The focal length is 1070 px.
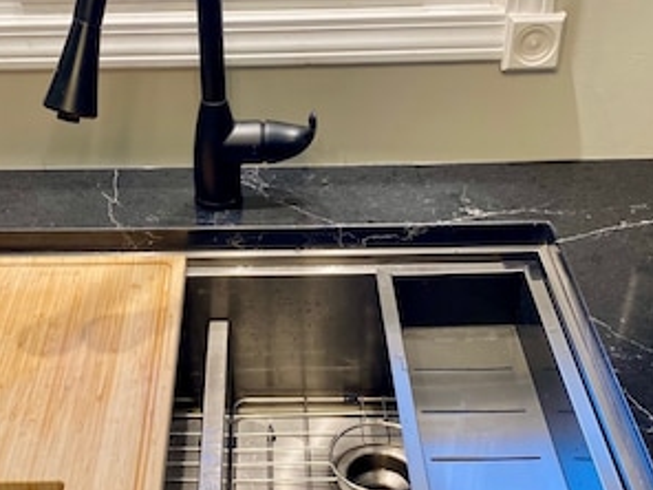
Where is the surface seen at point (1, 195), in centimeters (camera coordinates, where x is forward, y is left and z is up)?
(136, 42, 6)

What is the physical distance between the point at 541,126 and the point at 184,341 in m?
0.55

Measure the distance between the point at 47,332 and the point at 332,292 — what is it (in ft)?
1.12

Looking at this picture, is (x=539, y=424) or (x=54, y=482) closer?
(x=54, y=482)

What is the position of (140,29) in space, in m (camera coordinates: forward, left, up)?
(1.33, 0.23, 0.26)

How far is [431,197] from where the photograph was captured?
4.50 feet

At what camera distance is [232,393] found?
130 centimetres

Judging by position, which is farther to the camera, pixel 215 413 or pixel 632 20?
pixel 632 20

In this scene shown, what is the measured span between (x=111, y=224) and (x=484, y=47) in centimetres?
51

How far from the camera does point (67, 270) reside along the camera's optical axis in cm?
125

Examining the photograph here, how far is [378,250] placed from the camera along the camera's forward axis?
4.29 feet

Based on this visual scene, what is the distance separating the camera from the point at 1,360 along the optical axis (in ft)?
3.62

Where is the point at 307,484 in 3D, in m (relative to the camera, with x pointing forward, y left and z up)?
(1.20, 0.02, -0.27)

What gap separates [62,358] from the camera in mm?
1108

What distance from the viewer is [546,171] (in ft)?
4.71

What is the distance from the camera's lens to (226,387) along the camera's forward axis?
123 cm

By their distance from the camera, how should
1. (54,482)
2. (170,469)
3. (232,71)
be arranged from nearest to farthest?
(54,482)
(170,469)
(232,71)

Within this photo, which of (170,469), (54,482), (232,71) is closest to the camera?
(54,482)

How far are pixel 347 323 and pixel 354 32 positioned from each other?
0.36 m

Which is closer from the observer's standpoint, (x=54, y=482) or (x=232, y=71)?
(x=54, y=482)

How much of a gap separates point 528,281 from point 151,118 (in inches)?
20.5

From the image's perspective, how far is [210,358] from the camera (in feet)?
3.99

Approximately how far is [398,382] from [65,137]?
0.57m
